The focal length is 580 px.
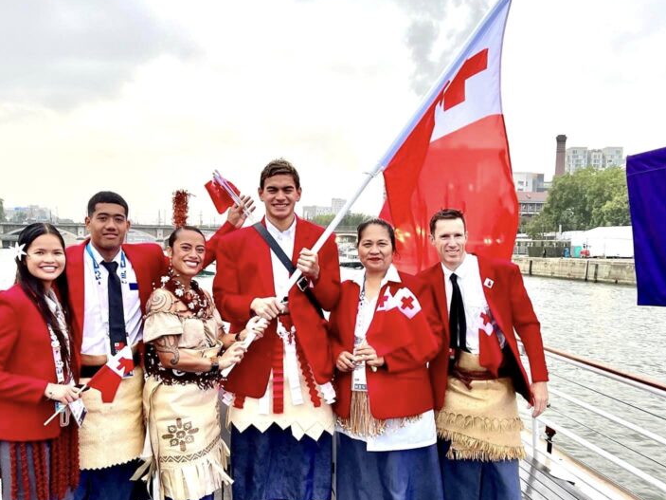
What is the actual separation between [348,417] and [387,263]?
759 mm

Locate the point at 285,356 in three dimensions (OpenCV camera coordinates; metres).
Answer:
(-0.22, 0.50, 2.70)

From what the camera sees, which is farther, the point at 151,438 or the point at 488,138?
the point at 488,138

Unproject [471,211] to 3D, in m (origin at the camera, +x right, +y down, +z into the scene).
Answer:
(0.82, -0.23, 3.55)

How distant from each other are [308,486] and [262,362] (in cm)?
68

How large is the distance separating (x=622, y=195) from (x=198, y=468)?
58056 millimetres

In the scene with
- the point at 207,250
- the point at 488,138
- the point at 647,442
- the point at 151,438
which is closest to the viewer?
the point at 151,438

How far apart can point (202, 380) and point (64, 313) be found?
62cm

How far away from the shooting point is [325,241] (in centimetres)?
288

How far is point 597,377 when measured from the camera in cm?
1458

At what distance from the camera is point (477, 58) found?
3531 mm

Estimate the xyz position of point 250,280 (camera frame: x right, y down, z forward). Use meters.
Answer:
(-0.40, 0.15, 2.79)

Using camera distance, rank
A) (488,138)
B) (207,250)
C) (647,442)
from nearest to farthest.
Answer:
1. (207,250)
2. (488,138)
3. (647,442)

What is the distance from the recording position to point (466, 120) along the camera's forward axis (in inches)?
142

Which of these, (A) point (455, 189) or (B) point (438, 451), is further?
(A) point (455, 189)

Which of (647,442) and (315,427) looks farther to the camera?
(647,442)

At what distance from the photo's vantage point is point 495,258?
319 centimetres

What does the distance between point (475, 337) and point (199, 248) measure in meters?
1.32

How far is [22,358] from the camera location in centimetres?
200

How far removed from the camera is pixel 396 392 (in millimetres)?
2610

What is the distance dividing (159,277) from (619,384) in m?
12.9

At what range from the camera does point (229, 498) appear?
3.67 meters

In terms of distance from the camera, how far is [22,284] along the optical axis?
206 centimetres
